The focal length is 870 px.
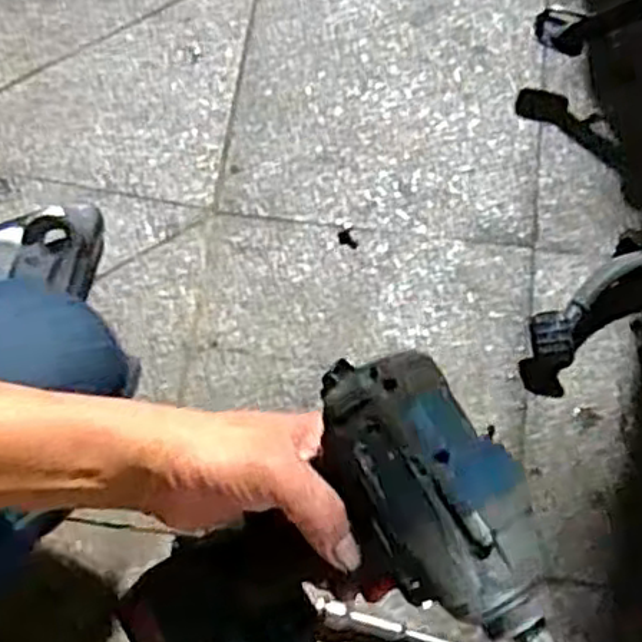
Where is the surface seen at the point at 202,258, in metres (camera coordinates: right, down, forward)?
(-0.108, -0.057, 0.808)

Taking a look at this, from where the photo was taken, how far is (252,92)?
871mm

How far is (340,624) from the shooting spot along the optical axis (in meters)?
0.685

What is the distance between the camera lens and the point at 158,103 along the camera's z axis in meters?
0.855

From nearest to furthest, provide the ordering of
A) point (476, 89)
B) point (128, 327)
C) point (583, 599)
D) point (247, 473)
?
1. point (247, 473)
2. point (583, 599)
3. point (128, 327)
4. point (476, 89)

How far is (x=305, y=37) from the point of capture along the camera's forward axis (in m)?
0.890

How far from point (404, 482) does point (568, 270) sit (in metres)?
0.473

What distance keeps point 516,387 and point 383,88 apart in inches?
12.95

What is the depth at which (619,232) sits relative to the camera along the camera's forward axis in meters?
0.813

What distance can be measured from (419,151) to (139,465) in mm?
525

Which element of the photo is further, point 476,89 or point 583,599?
point 476,89

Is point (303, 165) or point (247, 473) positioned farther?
point (303, 165)

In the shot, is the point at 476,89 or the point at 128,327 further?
the point at 476,89

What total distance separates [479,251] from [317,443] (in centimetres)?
41.8

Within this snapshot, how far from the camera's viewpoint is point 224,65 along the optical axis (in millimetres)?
878

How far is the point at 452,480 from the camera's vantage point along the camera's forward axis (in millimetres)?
373

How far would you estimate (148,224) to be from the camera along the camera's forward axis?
0.813 m

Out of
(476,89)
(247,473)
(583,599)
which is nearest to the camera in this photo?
(247,473)

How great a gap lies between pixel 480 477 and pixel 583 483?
0.383 metres

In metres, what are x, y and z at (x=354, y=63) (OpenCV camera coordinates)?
(0.034, -0.256, 0.880)

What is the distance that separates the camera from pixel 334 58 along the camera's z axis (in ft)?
2.896

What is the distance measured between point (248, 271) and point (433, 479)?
1.515 ft

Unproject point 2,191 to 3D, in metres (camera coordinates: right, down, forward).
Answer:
(-0.291, -0.118, 0.814)
